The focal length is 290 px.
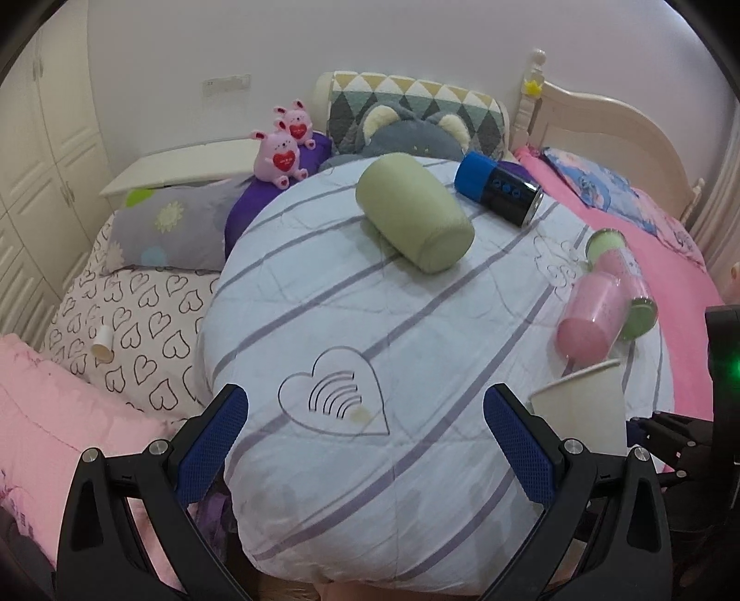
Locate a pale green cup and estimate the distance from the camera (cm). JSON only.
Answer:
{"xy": [416, 213], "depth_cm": 22.4}

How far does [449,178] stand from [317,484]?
41.5 centimetres

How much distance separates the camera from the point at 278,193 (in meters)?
0.584

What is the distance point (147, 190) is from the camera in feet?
2.745

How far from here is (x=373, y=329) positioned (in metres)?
0.208

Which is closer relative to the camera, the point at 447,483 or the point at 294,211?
the point at 447,483

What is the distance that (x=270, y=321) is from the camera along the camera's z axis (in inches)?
7.98

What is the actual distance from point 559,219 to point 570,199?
0.650 m

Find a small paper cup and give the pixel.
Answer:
(103, 343)

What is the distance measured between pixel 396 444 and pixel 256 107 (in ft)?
4.514

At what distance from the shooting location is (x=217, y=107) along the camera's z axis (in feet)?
3.184

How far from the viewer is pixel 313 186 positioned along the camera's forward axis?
1.119 feet

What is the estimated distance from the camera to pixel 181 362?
2.003ft

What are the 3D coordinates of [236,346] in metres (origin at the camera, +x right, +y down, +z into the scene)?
(-0.091, 0.031, 0.188)

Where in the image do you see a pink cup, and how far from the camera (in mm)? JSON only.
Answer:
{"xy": [590, 318], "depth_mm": 173}

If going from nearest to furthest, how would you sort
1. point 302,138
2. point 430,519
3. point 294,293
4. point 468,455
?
point 430,519 → point 468,455 → point 294,293 → point 302,138

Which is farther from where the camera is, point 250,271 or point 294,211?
point 294,211

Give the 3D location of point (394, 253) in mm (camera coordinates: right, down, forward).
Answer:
(29, -47, 266)

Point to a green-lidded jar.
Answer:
[629,287]

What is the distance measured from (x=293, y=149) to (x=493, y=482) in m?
0.703

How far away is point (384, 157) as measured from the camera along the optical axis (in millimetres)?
248
